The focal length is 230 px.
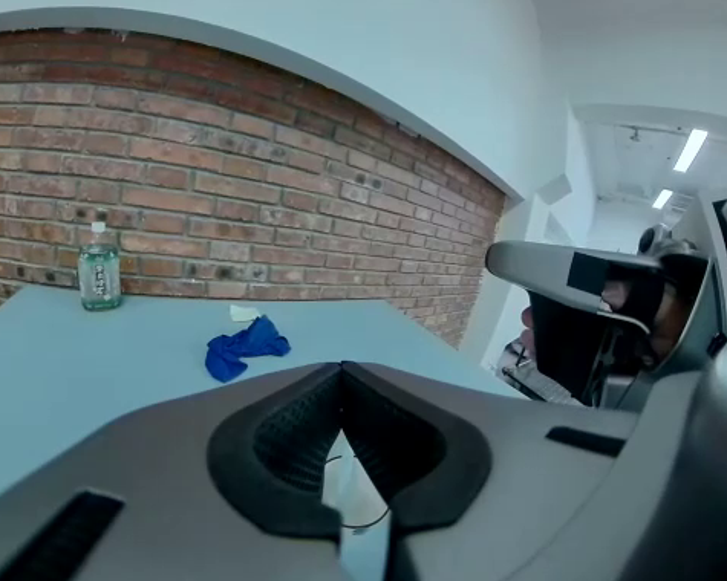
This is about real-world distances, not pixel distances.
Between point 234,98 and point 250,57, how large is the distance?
0.428 feet

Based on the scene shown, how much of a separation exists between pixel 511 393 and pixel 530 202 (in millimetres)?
1268

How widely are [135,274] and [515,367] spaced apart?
2.562m

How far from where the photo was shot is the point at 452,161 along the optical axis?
3.131 ft

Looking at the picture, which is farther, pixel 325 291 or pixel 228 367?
pixel 325 291

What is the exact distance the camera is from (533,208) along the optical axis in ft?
4.114

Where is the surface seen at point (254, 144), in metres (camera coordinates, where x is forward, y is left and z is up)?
(0.501, 0.290, 0.389)

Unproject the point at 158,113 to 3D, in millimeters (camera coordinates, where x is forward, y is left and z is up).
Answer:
(329, 494, 411)

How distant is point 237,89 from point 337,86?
276 mm

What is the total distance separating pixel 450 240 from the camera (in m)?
1.158

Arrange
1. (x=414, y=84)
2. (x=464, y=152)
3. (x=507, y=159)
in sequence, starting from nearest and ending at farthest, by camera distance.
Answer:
1. (x=414, y=84)
2. (x=464, y=152)
3. (x=507, y=159)

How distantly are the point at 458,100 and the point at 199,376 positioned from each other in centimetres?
112.3

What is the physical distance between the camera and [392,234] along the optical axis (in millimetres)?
911

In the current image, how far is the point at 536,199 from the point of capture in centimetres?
124.8

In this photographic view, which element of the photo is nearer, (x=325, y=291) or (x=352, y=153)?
(x=352, y=153)

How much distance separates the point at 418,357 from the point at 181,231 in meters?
0.728

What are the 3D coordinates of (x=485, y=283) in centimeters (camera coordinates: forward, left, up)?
(153.7, -85.1, 3.0)

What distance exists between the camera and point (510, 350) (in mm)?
2376

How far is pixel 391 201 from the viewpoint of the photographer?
841mm

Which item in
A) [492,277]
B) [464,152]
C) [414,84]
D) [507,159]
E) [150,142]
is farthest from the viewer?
[492,277]

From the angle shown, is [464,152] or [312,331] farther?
[464,152]

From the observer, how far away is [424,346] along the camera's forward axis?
71.0 centimetres

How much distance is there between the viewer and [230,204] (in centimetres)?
53.3
